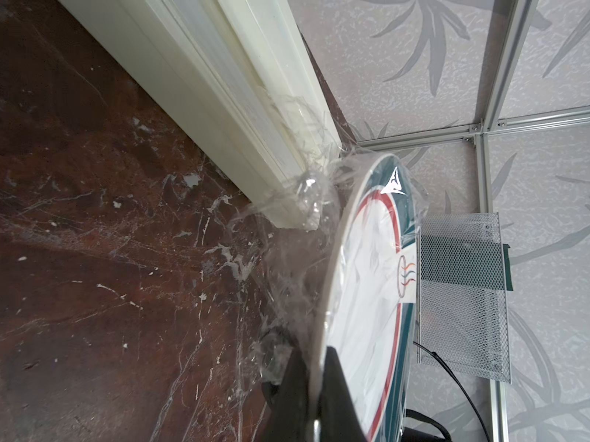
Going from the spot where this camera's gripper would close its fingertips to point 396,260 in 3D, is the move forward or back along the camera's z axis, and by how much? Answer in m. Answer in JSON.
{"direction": "forward", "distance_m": 0.101}

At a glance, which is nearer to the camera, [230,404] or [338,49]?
[230,404]

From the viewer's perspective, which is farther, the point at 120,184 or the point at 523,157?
the point at 523,157

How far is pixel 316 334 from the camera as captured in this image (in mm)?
73

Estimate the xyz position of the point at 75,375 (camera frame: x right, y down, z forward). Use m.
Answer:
(-0.163, 0.108, 0.198)

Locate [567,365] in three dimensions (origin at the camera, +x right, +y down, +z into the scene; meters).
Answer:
(0.612, 0.303, 0.507)

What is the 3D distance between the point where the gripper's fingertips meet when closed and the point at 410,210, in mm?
138

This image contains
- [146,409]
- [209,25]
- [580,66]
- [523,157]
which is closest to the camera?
[209,25]

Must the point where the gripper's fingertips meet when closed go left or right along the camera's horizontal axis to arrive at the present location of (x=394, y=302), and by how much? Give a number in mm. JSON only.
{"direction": "right", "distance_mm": 75}

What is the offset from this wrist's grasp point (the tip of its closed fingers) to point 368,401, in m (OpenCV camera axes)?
(0.043, 0.065, 0.071)

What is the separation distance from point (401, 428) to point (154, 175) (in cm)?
29.8

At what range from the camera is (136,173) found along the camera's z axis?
0.236 meters

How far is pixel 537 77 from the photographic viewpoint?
0.528 m

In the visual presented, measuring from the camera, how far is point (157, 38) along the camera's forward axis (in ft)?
0.613

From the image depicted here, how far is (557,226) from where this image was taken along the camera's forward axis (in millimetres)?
570

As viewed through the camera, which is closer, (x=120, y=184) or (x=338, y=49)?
(x=120, y=184)

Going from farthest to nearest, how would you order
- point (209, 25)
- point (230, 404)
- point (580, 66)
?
point (580, 66) > point (230, 404) > point (209, 25)

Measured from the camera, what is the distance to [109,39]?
0.202m

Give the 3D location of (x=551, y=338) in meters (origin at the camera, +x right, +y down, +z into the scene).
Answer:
(0.598, 0.256, 0.530)

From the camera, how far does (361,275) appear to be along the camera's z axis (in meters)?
0.153

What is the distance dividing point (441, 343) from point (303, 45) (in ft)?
2.288

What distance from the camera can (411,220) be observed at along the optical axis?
0.643 feet

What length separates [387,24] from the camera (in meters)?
0.482

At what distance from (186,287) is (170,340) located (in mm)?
50

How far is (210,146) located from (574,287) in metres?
0.821

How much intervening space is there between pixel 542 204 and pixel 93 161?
2.929ft

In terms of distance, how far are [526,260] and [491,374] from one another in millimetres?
278
